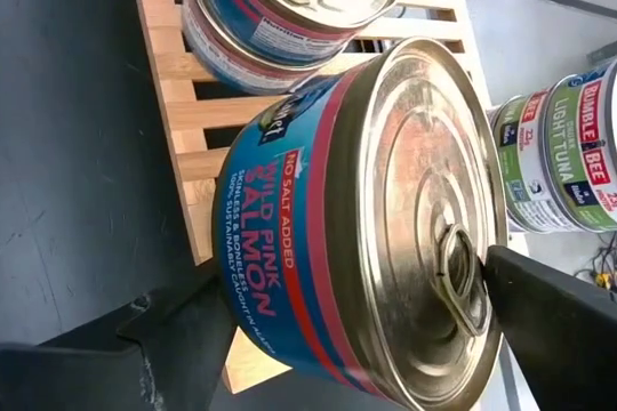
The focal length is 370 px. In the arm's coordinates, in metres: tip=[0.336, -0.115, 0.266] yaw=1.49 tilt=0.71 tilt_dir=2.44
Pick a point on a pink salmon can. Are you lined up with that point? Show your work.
Pink salmon can: pixel (317, 217)
Spot straight below the gripper: (375, 268)
Gap right in the image ≈ -0.032 m
Gap up in the image ≈ 0.008 m
Image right, in the arm's axes = (cos(yaw), sin(yaw)) = (cos(1.49), sin(1.49)) = (0.081, 0.997)
Image up, in the arm's axes = (-sin(yaw), cos(yaw)) = (-0.997, 0.081)
Move = gap right * image right + gap up * image up = -0.032 * (0.081, 0.997) + 0.008 * (-0.997, 0.081) = (-0.011, -0.031) m
Goal = tip + move = (0.336, -0.115) + (-0.011, -0.031) = (0.325, -0.146) m
Distance to move = sqrt((-0.011)^2 + (-0.031)^2) = 0.033 m
Lined up (within 0.02 m)? 0.033 >= 0.02, so no
